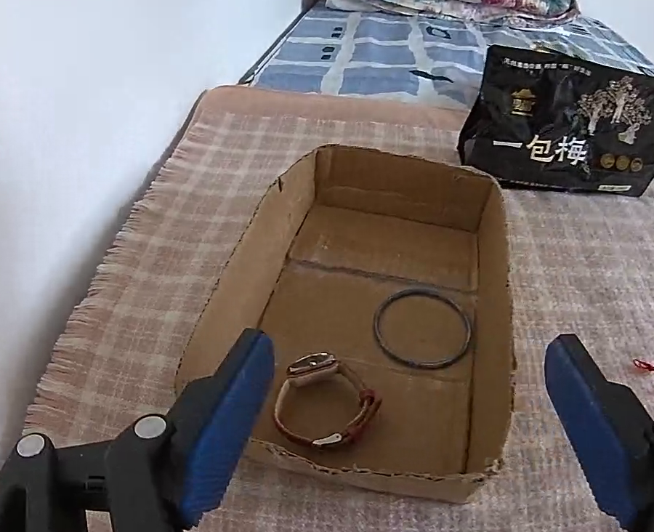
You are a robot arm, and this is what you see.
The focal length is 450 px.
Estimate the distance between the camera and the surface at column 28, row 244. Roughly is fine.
approximately 11 in
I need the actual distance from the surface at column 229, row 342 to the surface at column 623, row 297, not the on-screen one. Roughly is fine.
approximately 13 in
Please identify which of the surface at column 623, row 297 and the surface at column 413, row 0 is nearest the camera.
the surface at column 623, row 297
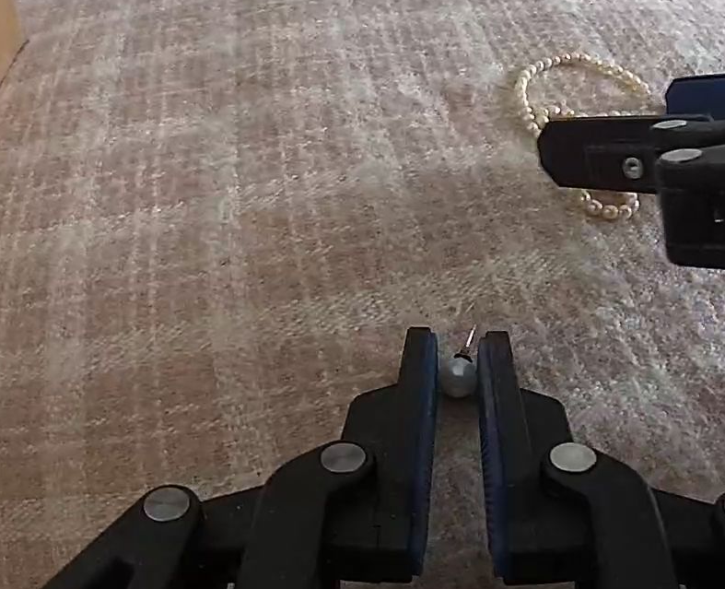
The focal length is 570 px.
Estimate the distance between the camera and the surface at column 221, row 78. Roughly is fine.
approximately 7 in
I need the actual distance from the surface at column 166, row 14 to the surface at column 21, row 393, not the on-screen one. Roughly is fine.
approximately 6 in
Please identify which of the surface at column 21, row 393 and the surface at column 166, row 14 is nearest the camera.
the surface at column 21, row 393
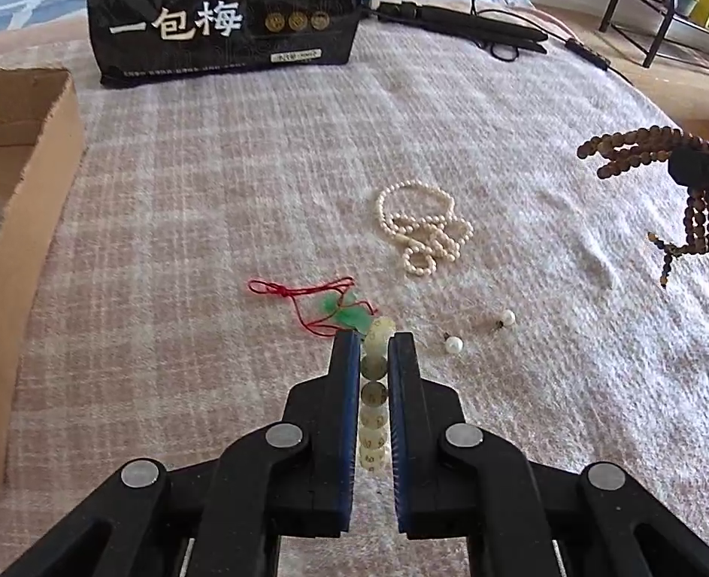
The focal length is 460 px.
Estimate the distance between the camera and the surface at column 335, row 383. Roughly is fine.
approximately 4 in
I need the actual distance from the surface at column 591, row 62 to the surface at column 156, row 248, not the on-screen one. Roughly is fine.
approximately 23 in
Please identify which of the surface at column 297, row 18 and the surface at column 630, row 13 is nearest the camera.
the surface at column 297, row 18
